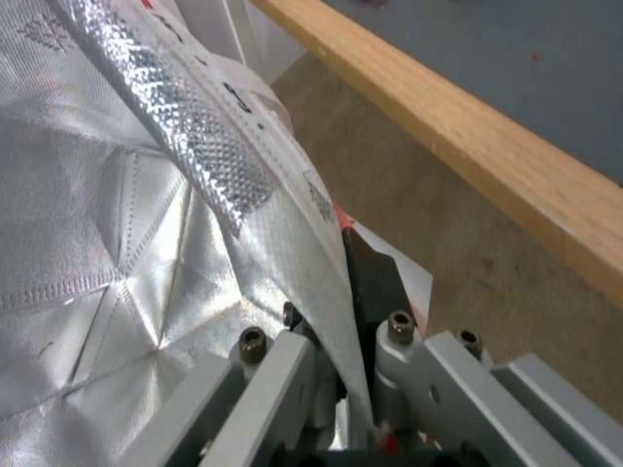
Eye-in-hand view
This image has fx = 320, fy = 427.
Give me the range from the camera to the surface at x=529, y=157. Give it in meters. ~0.208 m
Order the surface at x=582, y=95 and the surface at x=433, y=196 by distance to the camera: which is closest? the surface at x=582, y=95
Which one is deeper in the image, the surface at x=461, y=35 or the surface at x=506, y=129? the surface at x=461, y=35
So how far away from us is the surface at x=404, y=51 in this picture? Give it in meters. ~0.290 m
